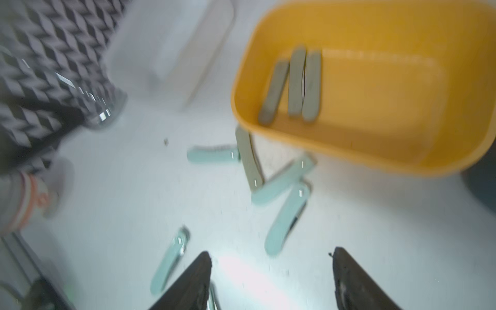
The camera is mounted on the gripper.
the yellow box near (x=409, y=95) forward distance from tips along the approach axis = 6.1 inches
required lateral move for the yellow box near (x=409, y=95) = Right
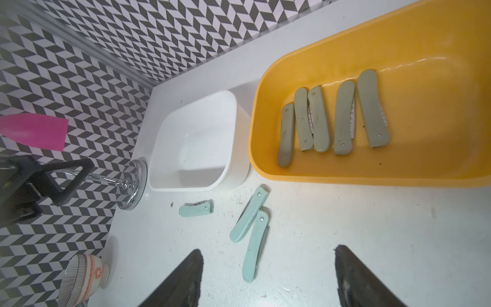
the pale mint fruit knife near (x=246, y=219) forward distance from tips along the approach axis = 5.4 inches
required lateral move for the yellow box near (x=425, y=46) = Right
